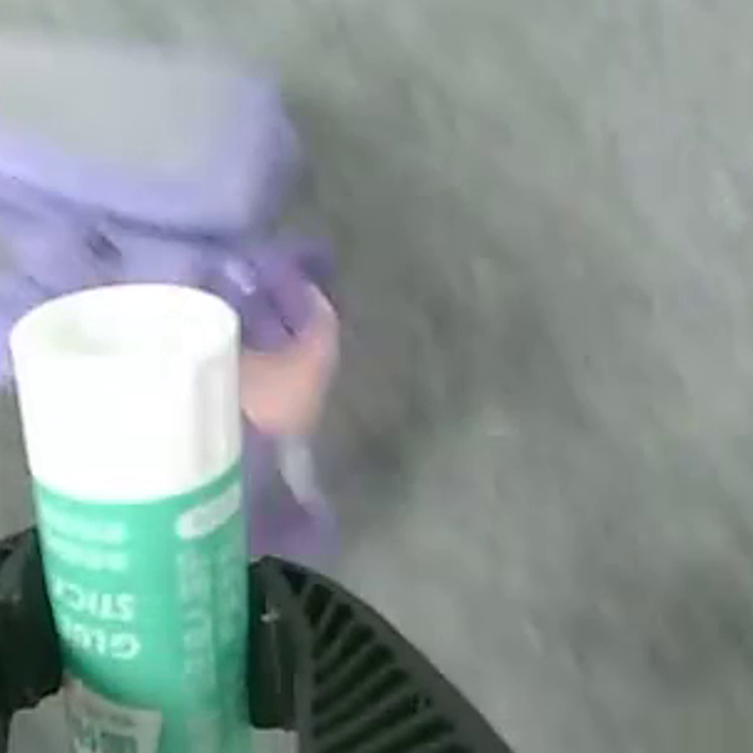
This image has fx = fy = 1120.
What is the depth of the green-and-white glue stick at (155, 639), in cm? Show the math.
Actual span ≈ 2.0 cm
Edge pixels: (61, 644), (248, 635)
Span in the image = √((248 - 61)² + (644 - 635)²) = 187 px
Distance = focal length · actual span / span in the image = 1120 · 2.0 / 187 = 12.0 cm
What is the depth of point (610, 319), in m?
0.311
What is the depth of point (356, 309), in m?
0.319
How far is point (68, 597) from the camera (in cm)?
11.8
